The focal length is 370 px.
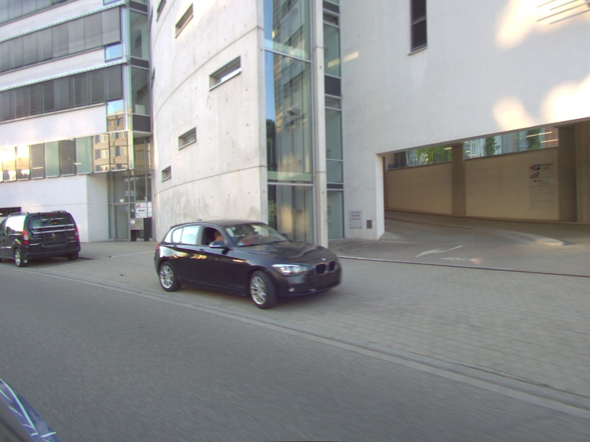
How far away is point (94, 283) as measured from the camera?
9.22 metres

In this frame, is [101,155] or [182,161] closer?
[182,161]

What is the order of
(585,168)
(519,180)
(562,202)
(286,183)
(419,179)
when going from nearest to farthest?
(286,183), (585,168), (562,202), (519,180), (419,179)

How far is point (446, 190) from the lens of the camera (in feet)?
73.4

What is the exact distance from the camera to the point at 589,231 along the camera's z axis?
12.5 m

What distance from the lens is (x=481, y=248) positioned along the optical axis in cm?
1099

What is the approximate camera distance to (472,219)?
783 inches

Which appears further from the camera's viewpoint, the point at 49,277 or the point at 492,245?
the point at 492,245

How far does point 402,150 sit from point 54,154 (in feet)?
69.9

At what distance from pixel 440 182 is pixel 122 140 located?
19.1 meters

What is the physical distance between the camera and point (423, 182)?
23.5 m

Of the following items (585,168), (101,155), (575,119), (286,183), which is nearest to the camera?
(575,119)

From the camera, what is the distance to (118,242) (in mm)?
23154

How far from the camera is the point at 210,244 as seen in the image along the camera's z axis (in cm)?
723

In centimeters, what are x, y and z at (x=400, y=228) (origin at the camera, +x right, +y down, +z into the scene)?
(480, 35, 1656)

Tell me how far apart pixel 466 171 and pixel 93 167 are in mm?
22505

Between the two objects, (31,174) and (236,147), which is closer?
(236,147)

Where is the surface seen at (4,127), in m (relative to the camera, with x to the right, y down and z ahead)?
(-19.32, -6.06, 25.33)

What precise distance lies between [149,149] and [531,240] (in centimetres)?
2005

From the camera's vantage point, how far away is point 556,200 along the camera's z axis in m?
18.0

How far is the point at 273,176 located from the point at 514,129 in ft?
25.0

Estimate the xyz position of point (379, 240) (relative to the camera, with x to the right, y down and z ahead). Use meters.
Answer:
(3.51, 0.79, 14.99)

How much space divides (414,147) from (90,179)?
19219mm
